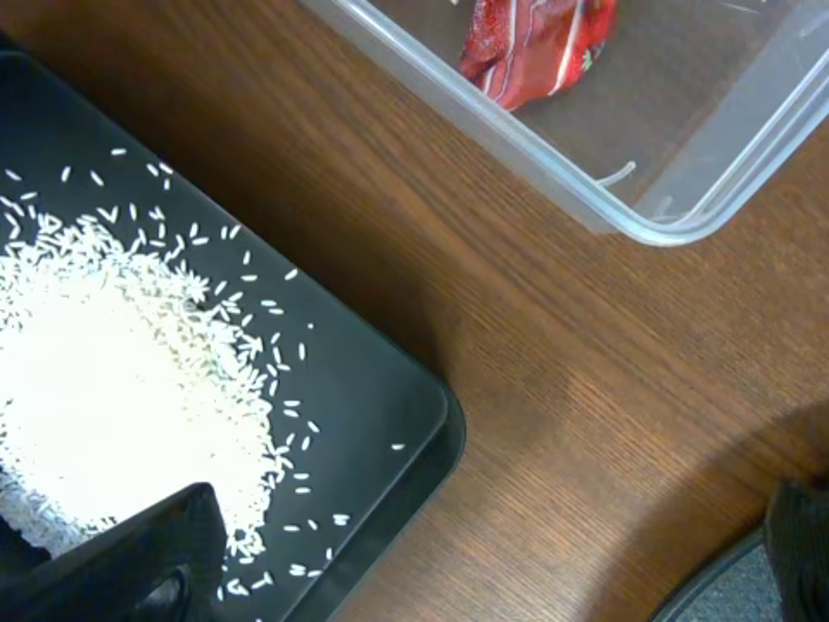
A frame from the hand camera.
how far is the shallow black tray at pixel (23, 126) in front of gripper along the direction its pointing I'd say 174 mm.
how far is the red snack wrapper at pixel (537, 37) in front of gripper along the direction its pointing I'd say 170 mm.
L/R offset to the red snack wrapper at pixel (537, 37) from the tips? It comes to 15 mm to the right.
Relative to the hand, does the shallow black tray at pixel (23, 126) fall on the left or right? Looks like left.
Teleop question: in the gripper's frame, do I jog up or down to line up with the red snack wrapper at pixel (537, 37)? It's up in the gripper's frame.
